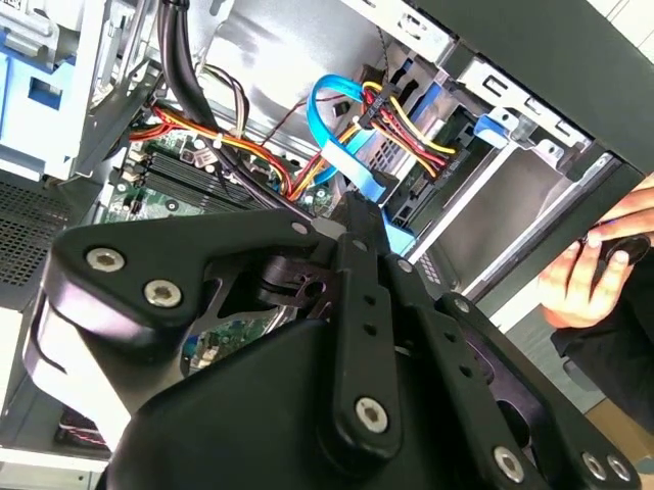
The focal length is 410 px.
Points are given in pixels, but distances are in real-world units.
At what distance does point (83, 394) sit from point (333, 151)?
12.5cm

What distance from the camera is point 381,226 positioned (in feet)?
0.486

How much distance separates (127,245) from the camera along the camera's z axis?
0.255ft

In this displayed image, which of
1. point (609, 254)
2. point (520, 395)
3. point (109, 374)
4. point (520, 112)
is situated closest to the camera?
point (109, 374)

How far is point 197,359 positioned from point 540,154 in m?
0.394

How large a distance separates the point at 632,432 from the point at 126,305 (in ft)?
9.536

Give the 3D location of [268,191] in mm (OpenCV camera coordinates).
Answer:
(-42, -38, 297)

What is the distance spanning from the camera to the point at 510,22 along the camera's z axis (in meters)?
0.156

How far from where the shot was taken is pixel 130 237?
0.080 m

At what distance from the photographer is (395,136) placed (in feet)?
0.652

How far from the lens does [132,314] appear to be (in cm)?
6.6

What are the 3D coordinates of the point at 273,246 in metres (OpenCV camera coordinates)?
(-0.014, 0.001, 0.104)

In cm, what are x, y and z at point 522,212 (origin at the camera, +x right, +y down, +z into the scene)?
(12.7, -1.9, 26.0)

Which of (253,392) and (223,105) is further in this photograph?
(223,105)

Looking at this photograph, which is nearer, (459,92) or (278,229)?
(278,229)

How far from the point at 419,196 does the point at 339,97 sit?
0.148 meters

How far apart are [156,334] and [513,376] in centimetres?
8.5

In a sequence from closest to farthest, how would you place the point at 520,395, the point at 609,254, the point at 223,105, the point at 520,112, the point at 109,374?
1. the point at 109,374
2. the point at 520,395
3. the point at 520,112
4. the point at 223,105
5. the point at 609,254

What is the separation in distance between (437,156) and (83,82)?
0.509ft

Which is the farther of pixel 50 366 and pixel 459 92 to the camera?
pixel 459 92

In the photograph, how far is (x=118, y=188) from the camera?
0.347 m

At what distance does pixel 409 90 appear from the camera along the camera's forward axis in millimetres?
253

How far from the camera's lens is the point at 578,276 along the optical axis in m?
0.441
